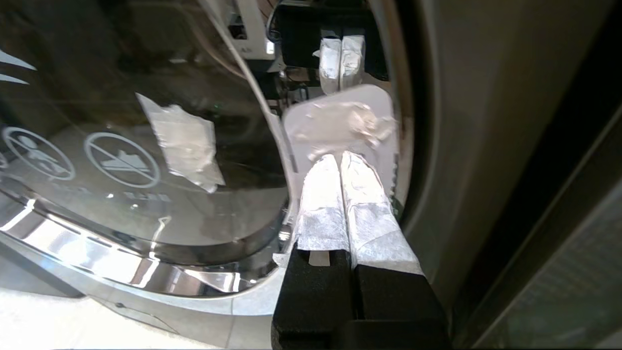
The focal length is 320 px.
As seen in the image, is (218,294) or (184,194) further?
(218,294)

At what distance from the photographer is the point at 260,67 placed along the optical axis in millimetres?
148

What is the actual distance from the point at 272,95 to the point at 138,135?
0.12 m

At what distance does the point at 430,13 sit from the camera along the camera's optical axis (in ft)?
0.39

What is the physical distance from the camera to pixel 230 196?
0.802 feet

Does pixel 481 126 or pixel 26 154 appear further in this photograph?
pixel 26 154

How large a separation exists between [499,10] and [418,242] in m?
0.17

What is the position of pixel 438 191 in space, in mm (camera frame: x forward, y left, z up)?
(201, -79, -10)

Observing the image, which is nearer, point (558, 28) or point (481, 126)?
point (558, 28)

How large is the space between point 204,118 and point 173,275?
0.742ft

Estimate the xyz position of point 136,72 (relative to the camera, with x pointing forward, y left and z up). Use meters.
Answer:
(0.172, 0.093, 0.055)

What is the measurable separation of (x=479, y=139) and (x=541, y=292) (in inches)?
6.39

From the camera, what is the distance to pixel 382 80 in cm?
14.4

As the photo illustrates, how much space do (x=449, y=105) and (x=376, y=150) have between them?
3.9 centimetres

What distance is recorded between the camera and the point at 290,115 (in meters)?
0.15

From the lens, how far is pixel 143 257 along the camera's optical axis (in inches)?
14.20

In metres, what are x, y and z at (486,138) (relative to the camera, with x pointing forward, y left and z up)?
(0.167, -0.091, 0.019)

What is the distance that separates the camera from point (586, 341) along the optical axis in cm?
26.6

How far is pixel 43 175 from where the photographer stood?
0.27 metres

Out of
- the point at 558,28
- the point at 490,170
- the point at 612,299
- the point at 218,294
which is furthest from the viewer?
the point at 218,294

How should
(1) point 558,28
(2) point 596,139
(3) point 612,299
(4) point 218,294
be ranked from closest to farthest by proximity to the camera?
1. (1) point 558,28
2. (2) point 596,139
3. (3) point 612,299
4. (4) point 218,294

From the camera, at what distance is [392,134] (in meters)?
0.15

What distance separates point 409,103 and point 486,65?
0.03m
